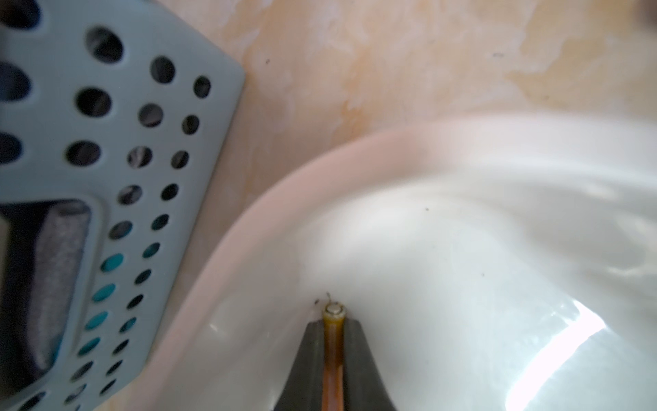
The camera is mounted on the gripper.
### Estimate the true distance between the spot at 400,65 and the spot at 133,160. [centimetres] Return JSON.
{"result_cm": 10.1}

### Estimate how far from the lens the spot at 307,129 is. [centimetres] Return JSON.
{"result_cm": 10.2}

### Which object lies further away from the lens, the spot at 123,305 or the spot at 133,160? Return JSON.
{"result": "spot at 123,305"}

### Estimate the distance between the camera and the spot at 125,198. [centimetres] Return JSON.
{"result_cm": 8.3}

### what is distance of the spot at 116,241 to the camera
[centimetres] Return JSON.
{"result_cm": 8.9}

